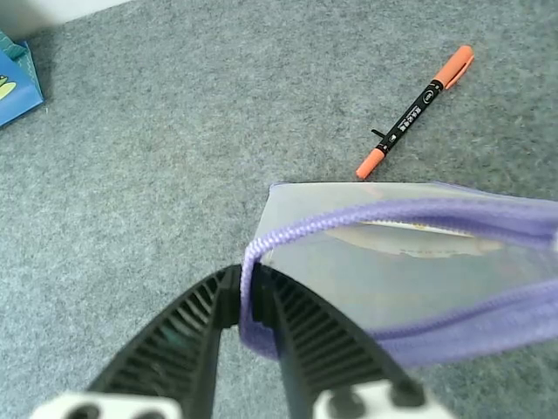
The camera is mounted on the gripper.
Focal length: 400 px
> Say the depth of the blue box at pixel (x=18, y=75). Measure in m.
0.297
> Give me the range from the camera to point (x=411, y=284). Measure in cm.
23.6
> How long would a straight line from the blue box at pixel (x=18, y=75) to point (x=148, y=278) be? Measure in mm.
181
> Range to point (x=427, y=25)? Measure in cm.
28.3
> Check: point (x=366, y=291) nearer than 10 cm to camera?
No
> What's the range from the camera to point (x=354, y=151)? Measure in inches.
11.0
